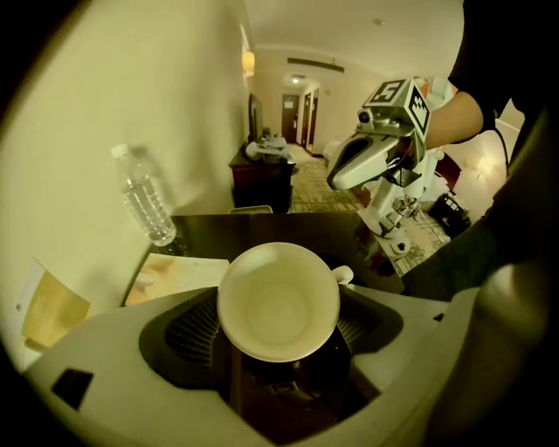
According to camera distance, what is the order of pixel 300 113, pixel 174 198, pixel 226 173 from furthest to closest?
pixel 300 113, pixel 226 173, pixel 174 198

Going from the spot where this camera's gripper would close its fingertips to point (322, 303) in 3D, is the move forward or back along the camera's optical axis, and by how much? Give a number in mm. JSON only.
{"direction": "back", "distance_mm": 21}

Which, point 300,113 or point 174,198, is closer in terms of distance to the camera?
point 174,198

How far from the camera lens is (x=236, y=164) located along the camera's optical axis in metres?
0.94

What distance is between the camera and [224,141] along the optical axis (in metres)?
0.82

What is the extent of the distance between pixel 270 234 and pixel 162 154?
0.38 m

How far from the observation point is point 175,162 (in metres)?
0.35

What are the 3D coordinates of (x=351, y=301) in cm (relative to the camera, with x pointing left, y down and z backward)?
(-5.2, 5.6, -7.6)

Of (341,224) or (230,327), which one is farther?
(341,224)

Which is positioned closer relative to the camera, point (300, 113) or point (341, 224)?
point (341, 224)

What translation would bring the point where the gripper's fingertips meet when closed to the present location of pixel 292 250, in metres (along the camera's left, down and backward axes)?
(-0.007, -0.027, -0.006)

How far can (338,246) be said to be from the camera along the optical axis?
0.887ft

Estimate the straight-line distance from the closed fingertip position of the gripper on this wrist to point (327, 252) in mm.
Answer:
179

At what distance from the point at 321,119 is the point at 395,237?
3591mm

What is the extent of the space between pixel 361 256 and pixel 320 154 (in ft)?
13.30

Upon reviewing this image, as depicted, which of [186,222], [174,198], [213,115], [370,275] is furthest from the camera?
[213,115]

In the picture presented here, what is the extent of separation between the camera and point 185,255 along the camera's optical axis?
236 mm

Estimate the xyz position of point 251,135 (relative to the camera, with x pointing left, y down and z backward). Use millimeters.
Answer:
(212, -740, -1018)

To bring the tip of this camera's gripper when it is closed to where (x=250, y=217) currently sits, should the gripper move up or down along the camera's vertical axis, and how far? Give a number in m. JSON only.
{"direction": "up", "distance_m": 0.062}

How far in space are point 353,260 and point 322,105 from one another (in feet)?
13.40

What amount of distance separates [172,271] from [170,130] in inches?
16.31

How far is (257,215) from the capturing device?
34.2 cm

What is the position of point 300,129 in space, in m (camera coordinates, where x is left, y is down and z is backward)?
(-0.795, -3.002, -3.787)

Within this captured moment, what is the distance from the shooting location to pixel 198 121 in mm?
451

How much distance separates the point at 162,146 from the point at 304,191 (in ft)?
6.39

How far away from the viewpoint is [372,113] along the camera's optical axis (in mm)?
133

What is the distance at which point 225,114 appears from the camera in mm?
780
